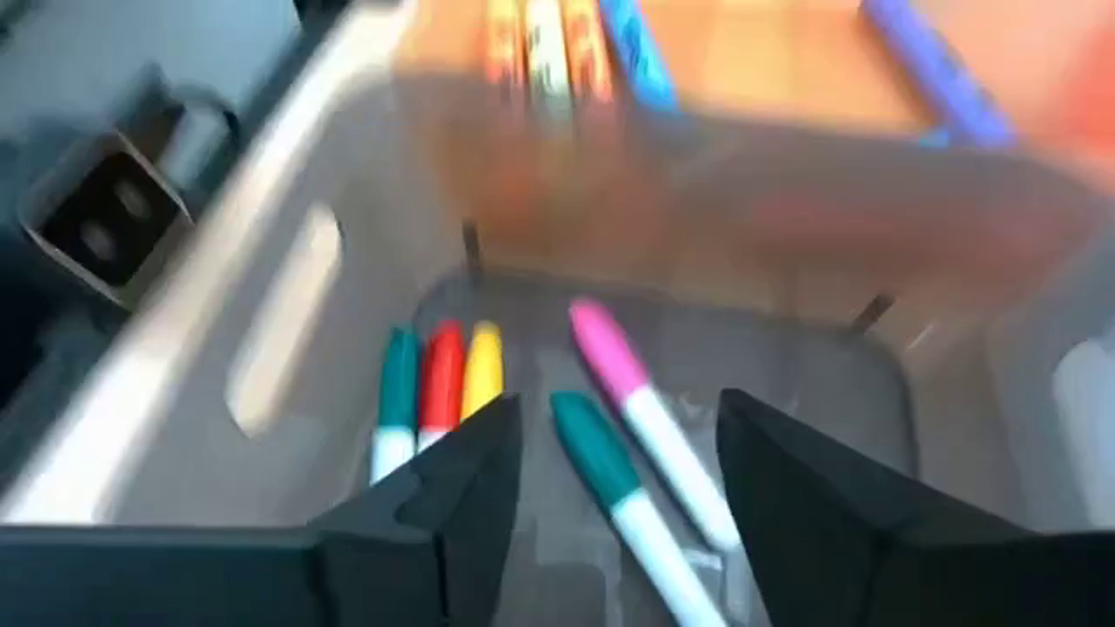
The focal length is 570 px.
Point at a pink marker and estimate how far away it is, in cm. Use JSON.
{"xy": [636, 401], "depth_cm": 16.9}
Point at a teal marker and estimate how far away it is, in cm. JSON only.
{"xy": [610, 479], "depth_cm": 15.6}
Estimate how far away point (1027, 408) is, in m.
0.165
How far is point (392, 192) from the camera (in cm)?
16.3
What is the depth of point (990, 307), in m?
0.170
